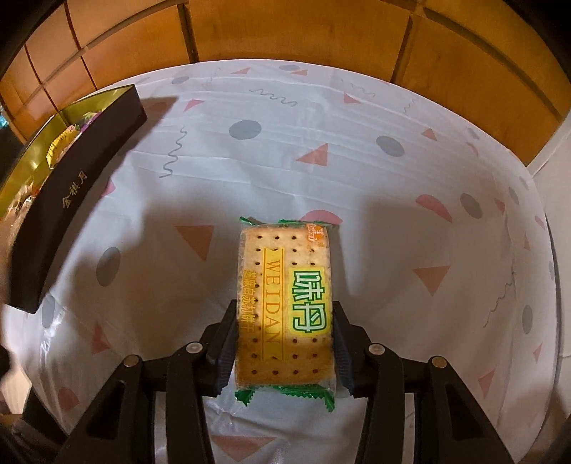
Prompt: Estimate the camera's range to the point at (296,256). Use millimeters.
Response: 121 millimeters

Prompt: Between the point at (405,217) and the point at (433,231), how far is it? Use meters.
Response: 0.028 meters

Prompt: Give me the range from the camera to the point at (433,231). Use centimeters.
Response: 14.7 centimeters

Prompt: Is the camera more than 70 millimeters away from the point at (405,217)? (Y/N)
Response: Y

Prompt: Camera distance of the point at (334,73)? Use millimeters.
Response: 248 millimeters

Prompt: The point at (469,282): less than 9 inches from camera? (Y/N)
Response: Y

